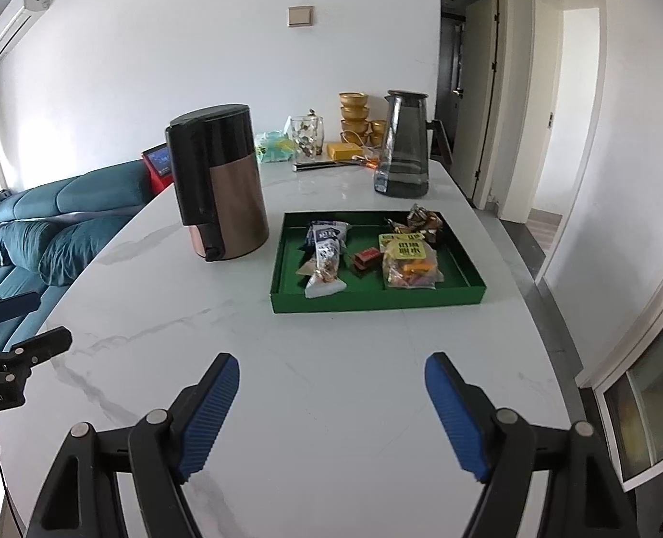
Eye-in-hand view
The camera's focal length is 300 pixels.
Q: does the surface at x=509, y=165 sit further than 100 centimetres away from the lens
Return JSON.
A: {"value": true}
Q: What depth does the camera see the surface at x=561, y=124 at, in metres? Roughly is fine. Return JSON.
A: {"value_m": 1.65}
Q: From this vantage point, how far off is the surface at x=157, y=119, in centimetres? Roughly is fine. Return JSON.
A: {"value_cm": 102}
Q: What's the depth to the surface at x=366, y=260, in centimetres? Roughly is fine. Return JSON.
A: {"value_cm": 45}
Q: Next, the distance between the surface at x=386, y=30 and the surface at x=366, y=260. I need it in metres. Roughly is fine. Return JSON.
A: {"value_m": 0.86}
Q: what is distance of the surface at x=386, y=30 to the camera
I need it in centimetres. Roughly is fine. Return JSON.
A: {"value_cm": 74}
